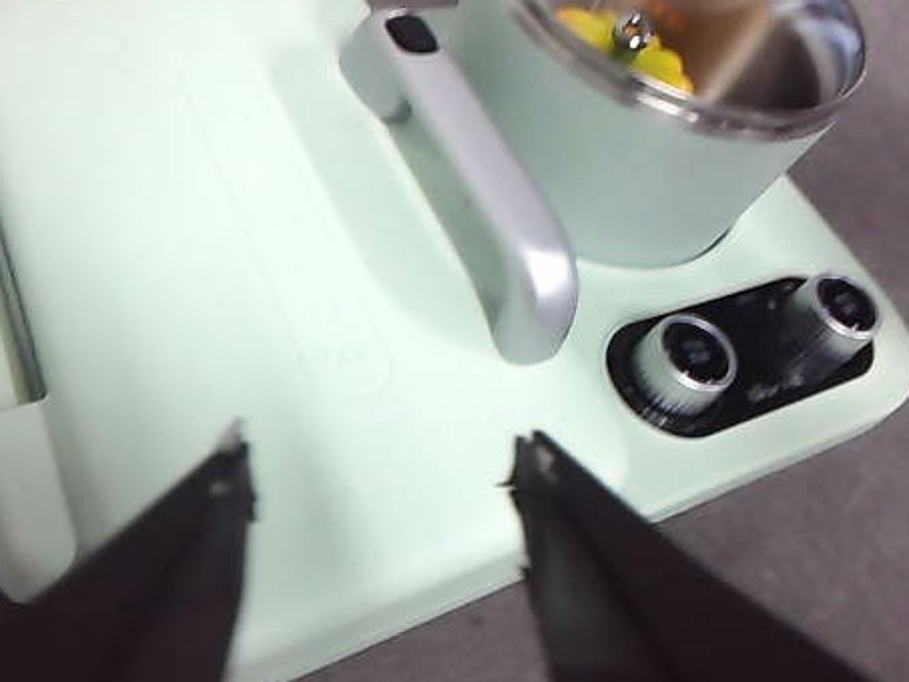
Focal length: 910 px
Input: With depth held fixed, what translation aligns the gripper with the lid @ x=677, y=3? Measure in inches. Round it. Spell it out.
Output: right: four inches, then up: one inch
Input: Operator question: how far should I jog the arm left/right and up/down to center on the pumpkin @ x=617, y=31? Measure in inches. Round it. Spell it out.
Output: right: four inches, then up: one inch
